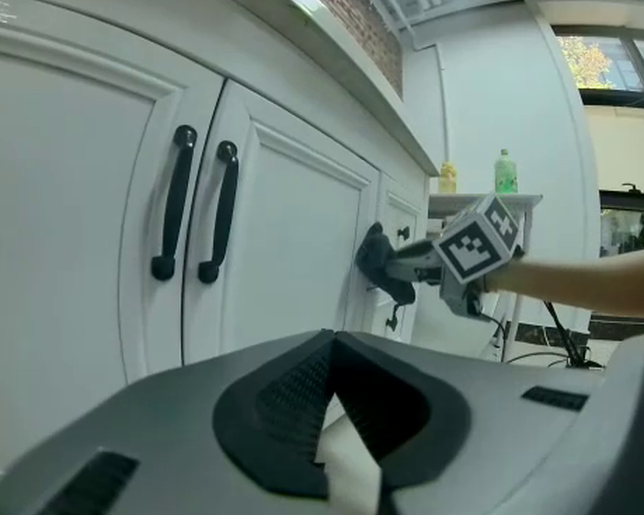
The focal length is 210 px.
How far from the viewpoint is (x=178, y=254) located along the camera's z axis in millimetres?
159

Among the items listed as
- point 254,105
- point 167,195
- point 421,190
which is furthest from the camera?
point 421,190

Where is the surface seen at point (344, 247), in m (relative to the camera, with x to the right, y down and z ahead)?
(0.035, -0.015, 0.326)

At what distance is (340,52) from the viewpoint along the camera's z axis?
19.7 cm

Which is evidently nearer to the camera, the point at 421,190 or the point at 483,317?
the point at 483,317

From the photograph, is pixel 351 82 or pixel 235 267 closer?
pixel 235 267

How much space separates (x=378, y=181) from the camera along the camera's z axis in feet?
1.199

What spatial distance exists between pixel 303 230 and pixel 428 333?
0.812m

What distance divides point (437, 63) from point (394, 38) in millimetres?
517

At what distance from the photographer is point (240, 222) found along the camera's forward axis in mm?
195

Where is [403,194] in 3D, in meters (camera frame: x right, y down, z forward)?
(0.191, -0.145, 0.457)

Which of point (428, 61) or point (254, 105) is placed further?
point (428, 61)

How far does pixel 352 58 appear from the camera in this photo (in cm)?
20.7

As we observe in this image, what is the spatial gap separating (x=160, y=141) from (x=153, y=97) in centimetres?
3.8

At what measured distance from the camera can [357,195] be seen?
1.087ft

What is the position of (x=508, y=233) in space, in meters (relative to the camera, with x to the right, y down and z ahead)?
(0.206, -0.020, 0.186)

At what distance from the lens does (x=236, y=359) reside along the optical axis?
0.080 meters

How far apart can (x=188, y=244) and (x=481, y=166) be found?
64.54 inches

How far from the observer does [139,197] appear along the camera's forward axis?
130 millimetres

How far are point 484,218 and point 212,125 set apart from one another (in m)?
0.281

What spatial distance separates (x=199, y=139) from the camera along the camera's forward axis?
5.97 inches

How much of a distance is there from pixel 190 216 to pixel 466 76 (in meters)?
2.084

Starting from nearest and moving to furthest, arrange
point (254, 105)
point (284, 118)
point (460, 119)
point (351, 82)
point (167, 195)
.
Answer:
point (167, 195) → point (254, 105) → point (284, 118) → point (351, 82) → point (460, 119)
